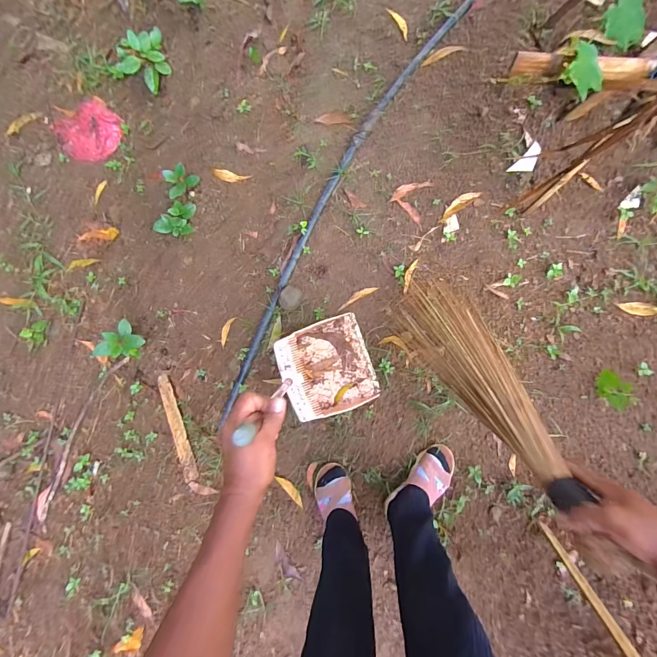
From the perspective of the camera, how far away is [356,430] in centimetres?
106.3

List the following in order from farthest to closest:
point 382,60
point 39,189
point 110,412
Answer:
point 39,189, point 110,412, point 382,60

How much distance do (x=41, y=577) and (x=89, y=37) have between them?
2.045 metres

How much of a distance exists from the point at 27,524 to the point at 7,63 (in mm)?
1777

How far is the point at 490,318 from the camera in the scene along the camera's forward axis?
3.389ft

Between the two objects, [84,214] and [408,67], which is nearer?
[408,67]

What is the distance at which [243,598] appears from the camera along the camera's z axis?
104.5cm

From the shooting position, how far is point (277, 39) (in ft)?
3.970

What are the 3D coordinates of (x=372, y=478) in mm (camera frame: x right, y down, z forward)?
(129, 444, 1046)

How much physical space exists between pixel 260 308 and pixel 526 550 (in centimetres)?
101.6

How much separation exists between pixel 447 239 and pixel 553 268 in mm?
308

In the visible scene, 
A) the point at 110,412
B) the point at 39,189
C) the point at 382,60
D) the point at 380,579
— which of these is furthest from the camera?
the point at 39,189

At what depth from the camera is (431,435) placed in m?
1.024

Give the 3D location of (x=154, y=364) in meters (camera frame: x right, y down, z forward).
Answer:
(-0.579, 0.120, 1.177)

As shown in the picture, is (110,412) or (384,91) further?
(110,412)

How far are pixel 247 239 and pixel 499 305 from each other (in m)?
0.808

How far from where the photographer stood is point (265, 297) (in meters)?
1.098

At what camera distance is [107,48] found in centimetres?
137.5

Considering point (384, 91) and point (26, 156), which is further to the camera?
point (26, 156)

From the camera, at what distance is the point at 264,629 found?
1.048 metres

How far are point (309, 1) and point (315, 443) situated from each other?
4.806 ft

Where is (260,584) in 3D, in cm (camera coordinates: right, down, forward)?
(-20.2, 75.7, 104.5)

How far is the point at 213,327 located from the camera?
1179mm
